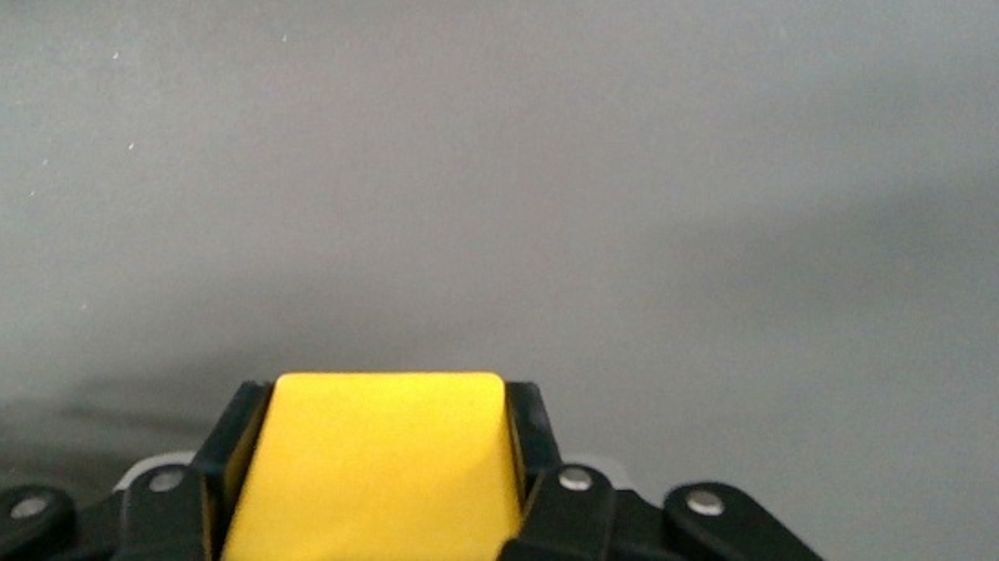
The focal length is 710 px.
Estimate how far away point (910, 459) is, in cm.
43.9
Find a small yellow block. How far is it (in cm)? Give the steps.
Position in the image: (381, 505)
Edges: (241, 493), (516, 493)
Span in pixels = 516 - 241 = 275 px
True span ≈ 4.6 cm
Depth = focal length × true span / span in pixels = 710 × 4.6 / 275 = 11.9 cm
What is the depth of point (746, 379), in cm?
43.7
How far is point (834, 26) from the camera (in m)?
0.397
